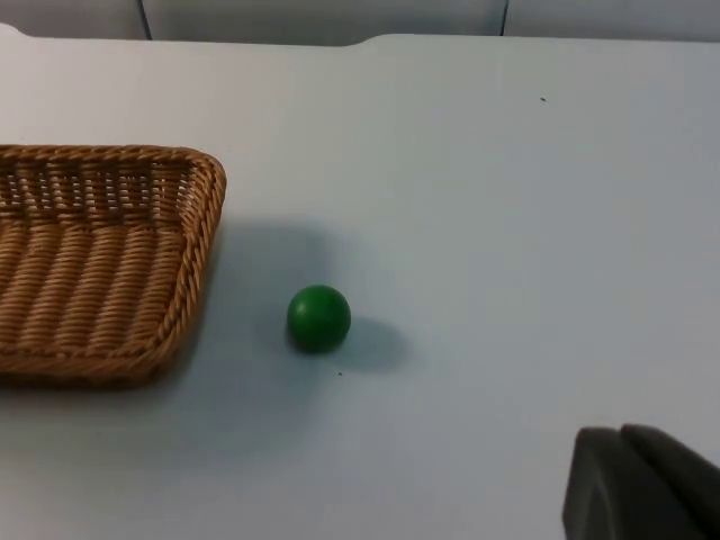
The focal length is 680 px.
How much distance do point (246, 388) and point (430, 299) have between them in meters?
0.149

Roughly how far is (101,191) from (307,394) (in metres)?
0.233

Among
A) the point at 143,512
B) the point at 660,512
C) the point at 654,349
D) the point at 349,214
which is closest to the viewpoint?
the point at 660,512

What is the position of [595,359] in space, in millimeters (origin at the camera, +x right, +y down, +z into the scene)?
(161, 48, 470)

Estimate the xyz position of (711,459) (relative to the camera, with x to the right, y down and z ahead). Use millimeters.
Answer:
(214, 103, 421)

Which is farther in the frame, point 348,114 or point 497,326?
point 348,114

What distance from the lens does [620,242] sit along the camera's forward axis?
1.786 feet

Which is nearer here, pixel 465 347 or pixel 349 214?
pixel 465 347

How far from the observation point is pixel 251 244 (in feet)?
1.782

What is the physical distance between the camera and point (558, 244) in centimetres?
54.4

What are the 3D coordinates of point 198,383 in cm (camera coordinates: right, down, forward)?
(-10.6, 6.2, 45.6)

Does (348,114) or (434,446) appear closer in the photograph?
(434,446)

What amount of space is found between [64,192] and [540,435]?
1.289 feet

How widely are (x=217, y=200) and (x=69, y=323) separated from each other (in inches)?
5.21

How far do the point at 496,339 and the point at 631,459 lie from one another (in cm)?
38.2

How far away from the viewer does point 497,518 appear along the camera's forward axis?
395 mm

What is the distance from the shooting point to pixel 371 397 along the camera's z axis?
449 millimetres

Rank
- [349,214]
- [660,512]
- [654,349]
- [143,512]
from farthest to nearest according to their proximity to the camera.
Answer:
[349,214] > [654,349] > [143,512] > [660,512]

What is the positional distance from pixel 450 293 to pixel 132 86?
0.402 meters

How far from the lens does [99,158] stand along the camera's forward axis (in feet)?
1.694

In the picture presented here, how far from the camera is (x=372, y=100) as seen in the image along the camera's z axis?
0.677 metres

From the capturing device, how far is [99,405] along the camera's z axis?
44.5cm

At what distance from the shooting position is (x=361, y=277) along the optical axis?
0.520 metres
